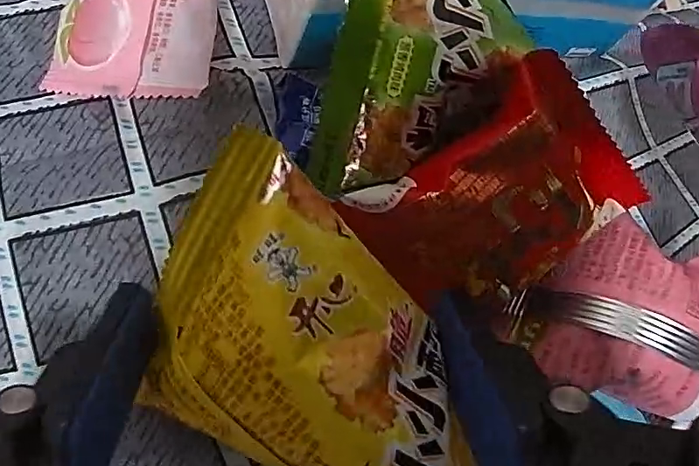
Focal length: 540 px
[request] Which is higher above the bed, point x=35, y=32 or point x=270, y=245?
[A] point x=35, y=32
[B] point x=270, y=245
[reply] B
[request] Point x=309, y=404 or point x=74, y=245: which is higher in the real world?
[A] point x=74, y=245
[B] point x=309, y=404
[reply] B
